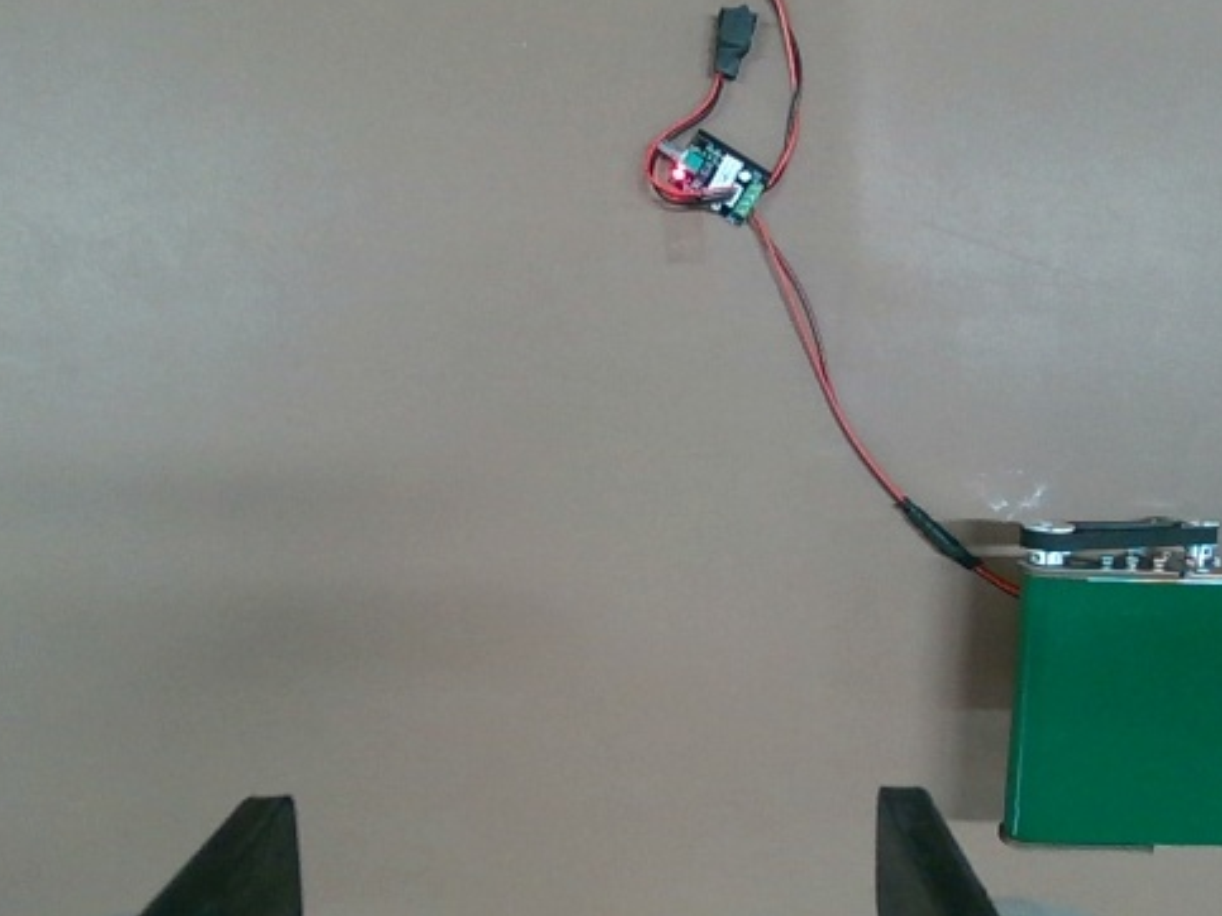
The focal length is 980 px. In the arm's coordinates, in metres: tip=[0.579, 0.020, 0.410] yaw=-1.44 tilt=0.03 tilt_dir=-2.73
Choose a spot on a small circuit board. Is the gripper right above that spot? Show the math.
Small circuit board: pixel (712, 168)
Going straight down, the gripper lands at: (633, 468)
Offset right in the picture ≈ 0.048 m
Offset up in the picture ≈ 0.171 m
Picture right, in the arm's axes = (cos(yaw), sin(yaw)) = (cos(-1.44), sin(-1.44)) = (0.130, -0.991)
Picture up, in the arm's axes = (-sin(yaw), cos(yaw)) = (0.991, 0.130)
Move = offset right × picture right + offset up × picture up = 0.048 × (0.130, -0.991) + 0.171 × (0.991, 0.130) = (0.176, -0.025) m
Goal = tip + move = (0.579, 0.020) + (0.176, -0.025) = (0.755, -0.005) m
Length of the move = √(0.176² + (-0.025)²) = 0.178 m
Lined up (within 0.02 m)? 0.178 ≥ 0.02, so no
